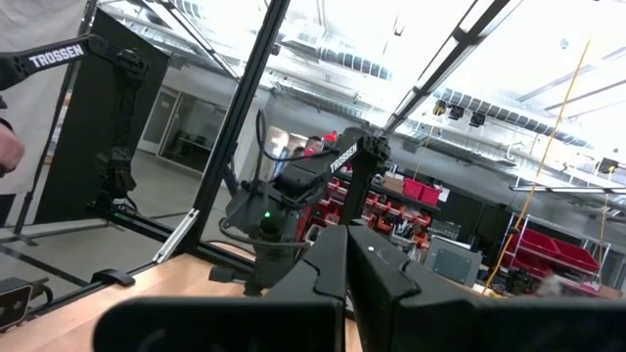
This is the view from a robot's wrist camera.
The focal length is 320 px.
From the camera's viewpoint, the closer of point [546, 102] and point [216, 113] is point [546, 102].
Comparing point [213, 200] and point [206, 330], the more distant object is point [213, 200].
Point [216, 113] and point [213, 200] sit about 14 ft from each other.
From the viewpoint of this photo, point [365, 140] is 2 ft away.
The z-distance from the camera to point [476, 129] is 14 ft.
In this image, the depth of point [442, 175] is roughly 14 ft.
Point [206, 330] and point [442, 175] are 15 ft apart.
